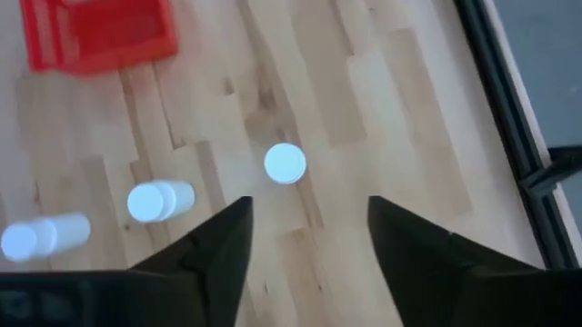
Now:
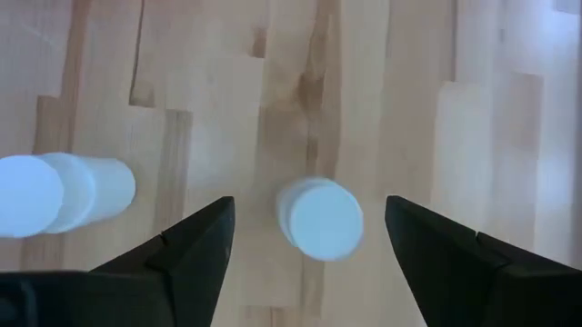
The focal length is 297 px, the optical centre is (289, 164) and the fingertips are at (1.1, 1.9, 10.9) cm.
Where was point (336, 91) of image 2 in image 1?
[282, 92]
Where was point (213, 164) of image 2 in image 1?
[230, 165]
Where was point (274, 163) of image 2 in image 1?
[262, 149]
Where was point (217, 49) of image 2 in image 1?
[207, 98]
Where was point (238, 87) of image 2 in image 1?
[226, 114]
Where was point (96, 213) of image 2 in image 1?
[178, 208]
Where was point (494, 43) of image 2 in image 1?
[369, 18]
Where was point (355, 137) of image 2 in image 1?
[306, 115]
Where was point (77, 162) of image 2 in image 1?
[164, 184]
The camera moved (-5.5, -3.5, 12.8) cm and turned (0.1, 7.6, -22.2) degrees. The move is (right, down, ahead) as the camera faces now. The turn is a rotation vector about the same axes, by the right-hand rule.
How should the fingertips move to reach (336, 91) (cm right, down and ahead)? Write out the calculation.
Match in image 1: (282, 92)
Lens distortion: small
Without the rotation = (282, 92) rotated by (-0.1, -7.6, 22.2) degrees = (271, 87)
Disparity in x = 271 - 336 = -65 px
Pixels from centre = 271 - 289 = -18 px
Depth = (focal length · move right - pixels from centre · move ahead) / disparity = (297 · (-5.5) - (-18) · 12.8) / (-65) = (-1633.5 - (-230.4)) / (-65) = -1403.1 / (-65) = 21.6 cm
Right of the camera = (x - centre x) · depth / focal length = (336 - 289) · 21.6 / 297 = 3.4 cm
Down from the camera = (y - centre y) · depth / focal length = (91 - 164) · 21.6 / 297 = -5.3 cm
From the fingertips = (right, down, depth) - fingertips = (3.4, -5.3, 21.6) - (1.1, 1.9, 10.9) = (2.3, -7.2, 10.7) cm
Between the fingers? no
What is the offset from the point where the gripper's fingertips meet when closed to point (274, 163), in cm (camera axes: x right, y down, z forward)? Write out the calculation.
Match in image 1: (262, 149)
Lens distortion: small
Without the rotation = (262, 149) rotated by (-0.1, -7.6, 22.2) degrees = (230, 132)
Disparity in x = 230 - 274 = -44 px
Pixels from centre = 230 - 289 = -59 px
Depth = (focal length · move right - pixels from centre · move ahead) / disparity = (297 · (-5.5) - (-59) · 12.8) / (-44) = (-1633.5 - (-755.2)) / (-44) = -878.3 / (-44) = 20.0 cm
Right of the camera = (x - centre x) · depth / focal length = (274 - 289) · 20.0 / 297 = -1.0 cm
Down from the camera = (y - centre y) · depth / focal length = (163 - 164) · 20.0 / 297 = -0.1 cm
From the fingertips = (right, down, depth) - fingertips = (-1.0, -0.1, 20.0) - (1.1, 1.9, 10.9) = (-2.1, -2.0, 9.1) cm
Between the fingers? no
